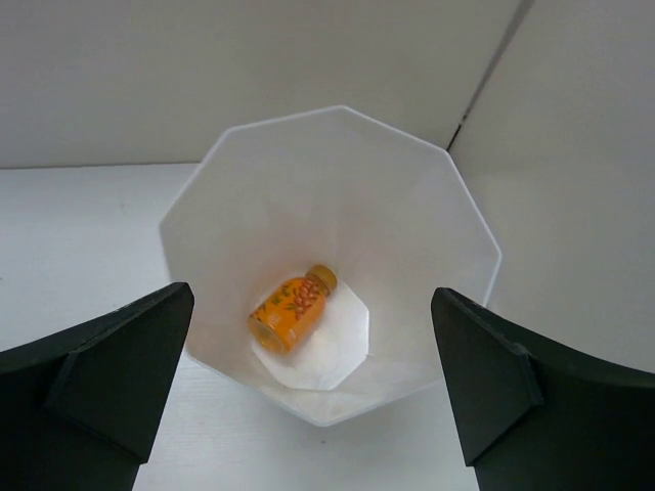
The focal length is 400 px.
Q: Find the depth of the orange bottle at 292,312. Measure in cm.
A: Roughly 44 cm.
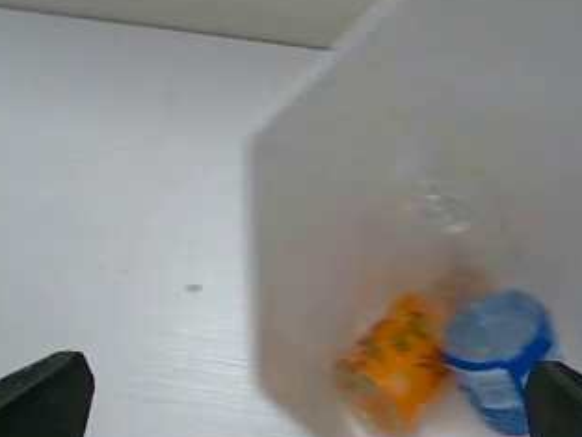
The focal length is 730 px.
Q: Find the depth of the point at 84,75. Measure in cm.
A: Roughly 63 cm.
